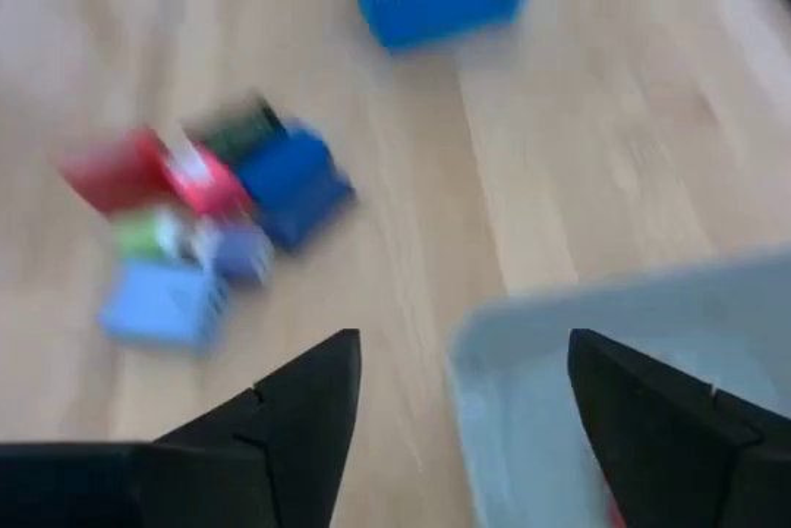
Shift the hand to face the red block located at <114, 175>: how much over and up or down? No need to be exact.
left by 8 in and up by 0 in
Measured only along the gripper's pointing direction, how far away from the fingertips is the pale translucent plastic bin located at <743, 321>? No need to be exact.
6 in
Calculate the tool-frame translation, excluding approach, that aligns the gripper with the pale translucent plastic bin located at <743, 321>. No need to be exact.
right by 7 in and down by 3 in
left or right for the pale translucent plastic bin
right
